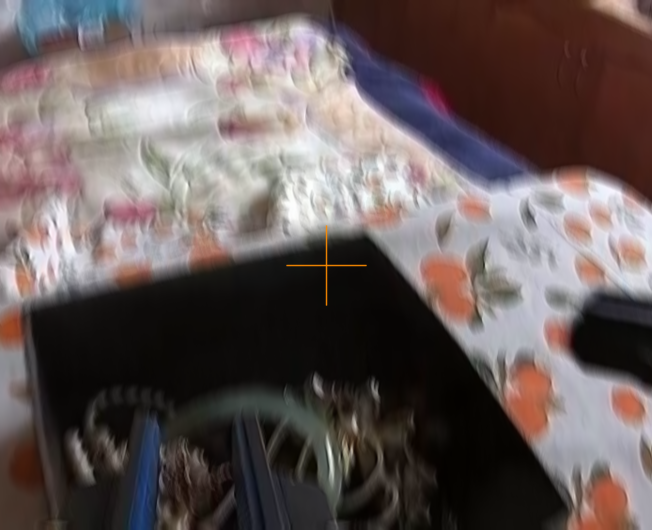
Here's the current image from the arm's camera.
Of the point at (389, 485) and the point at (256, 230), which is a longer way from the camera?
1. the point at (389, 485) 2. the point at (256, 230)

2. the point at (256, 230)

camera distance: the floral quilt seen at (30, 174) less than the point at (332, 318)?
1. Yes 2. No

2. No

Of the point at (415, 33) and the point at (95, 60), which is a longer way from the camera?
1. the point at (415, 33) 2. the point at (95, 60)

1. the point at (415, 33)

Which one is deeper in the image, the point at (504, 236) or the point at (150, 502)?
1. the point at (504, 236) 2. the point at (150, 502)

1. the point at (504, 236)

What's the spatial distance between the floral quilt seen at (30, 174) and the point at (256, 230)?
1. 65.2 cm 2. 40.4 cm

2. 40.4 cm

